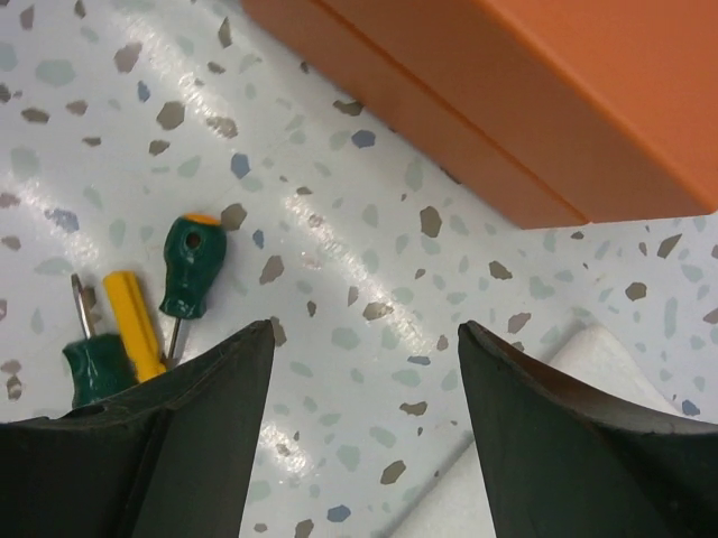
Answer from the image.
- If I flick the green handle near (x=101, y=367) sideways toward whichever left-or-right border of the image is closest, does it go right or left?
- left
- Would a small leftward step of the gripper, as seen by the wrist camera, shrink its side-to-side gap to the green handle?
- yes
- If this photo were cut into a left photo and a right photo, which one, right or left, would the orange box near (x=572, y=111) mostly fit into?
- right
